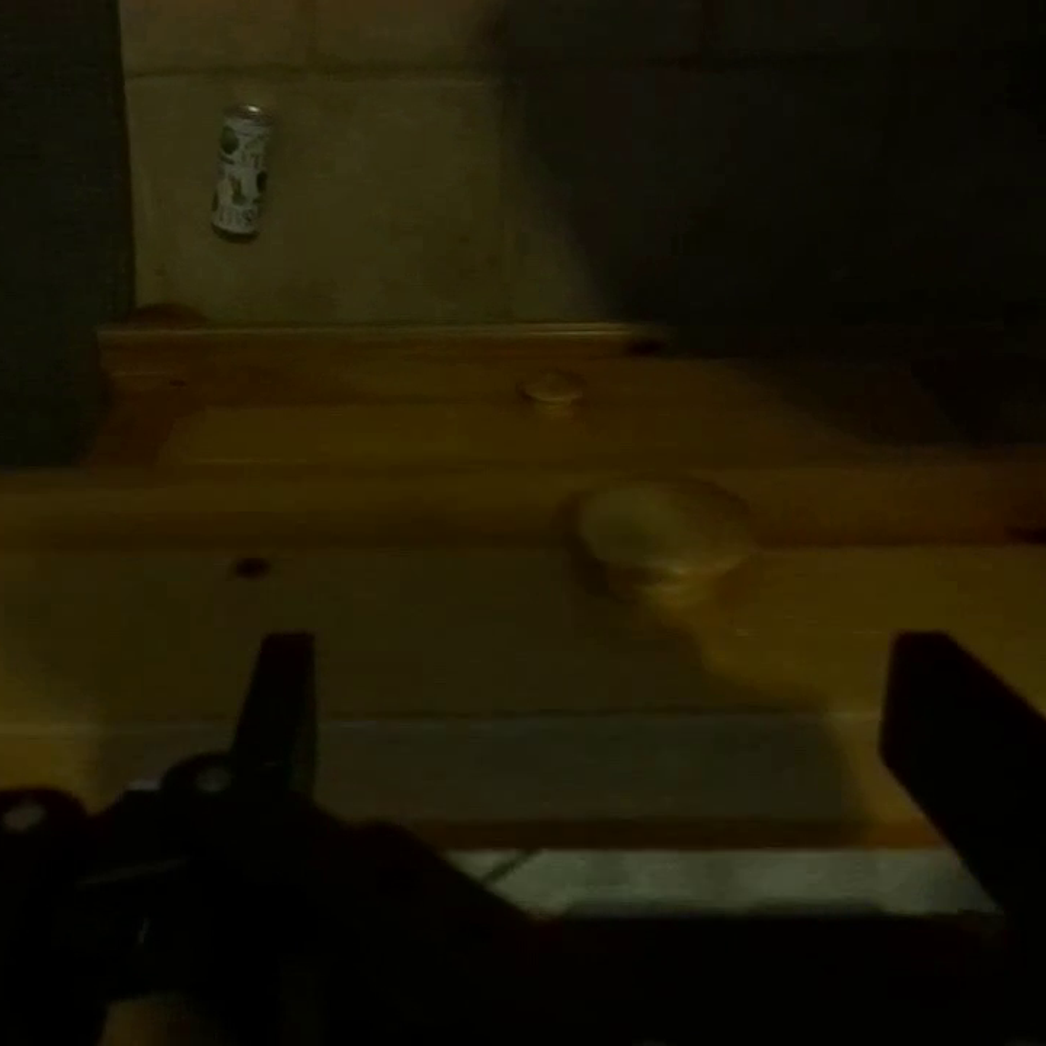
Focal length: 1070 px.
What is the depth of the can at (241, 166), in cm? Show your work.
Real span ≈ 10.9 cm
Opposite edges: (232, 239), (249, 105)
Span in the image = √((249 - 232)² + (239 - 105)²) = 135 px
Depth = focal length · real span / span in the image = 1070 · 10.9 / 135 = 86.4 cm
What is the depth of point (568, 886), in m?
0.43
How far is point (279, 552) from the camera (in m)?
0.30
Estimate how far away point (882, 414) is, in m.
0.73
